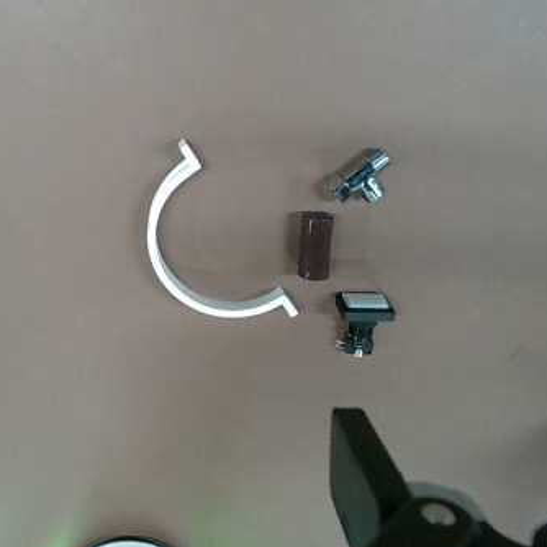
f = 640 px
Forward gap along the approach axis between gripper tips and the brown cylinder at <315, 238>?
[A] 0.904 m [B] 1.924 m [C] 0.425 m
[C] 0.425 m
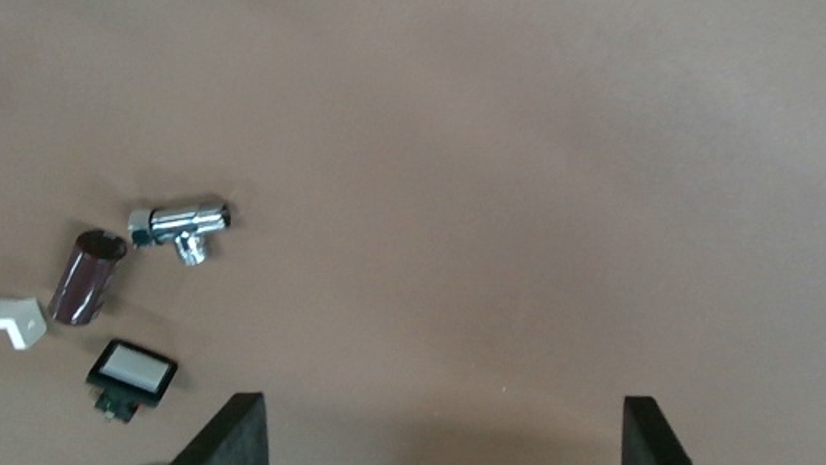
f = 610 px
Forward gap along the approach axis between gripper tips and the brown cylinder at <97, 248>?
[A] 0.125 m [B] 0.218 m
[B] 0.218 m
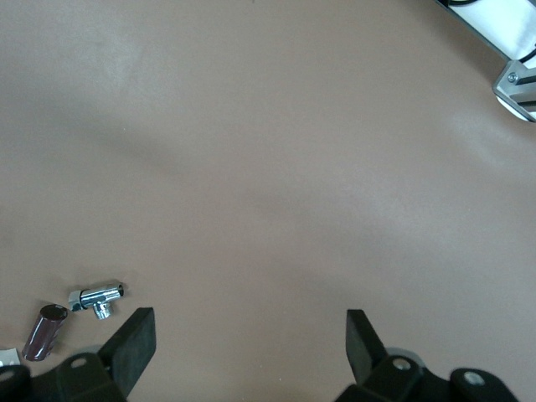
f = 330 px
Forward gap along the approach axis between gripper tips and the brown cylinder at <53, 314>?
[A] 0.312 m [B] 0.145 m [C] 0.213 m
[C] 0.213 m
